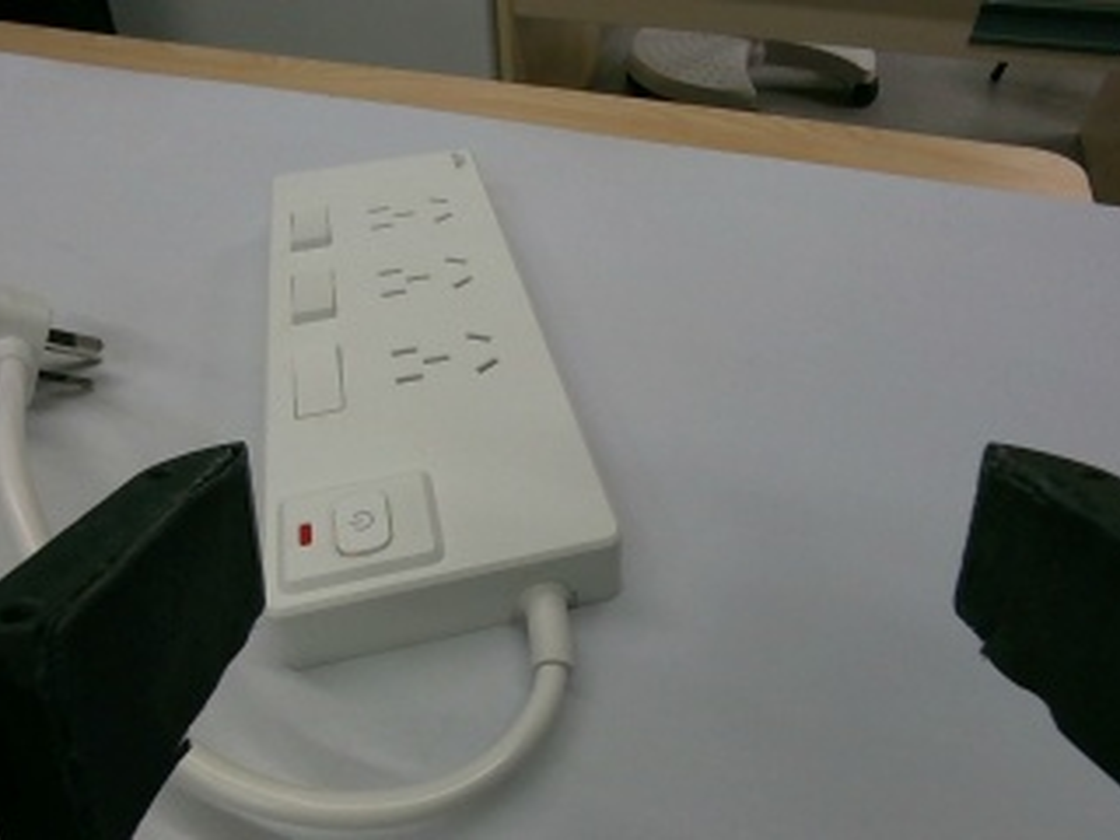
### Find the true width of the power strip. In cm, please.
Approximately 8.7 cm

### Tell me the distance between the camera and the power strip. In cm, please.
Approximately 21.5 cm

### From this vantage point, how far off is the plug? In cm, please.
Approximately 23.7 cm

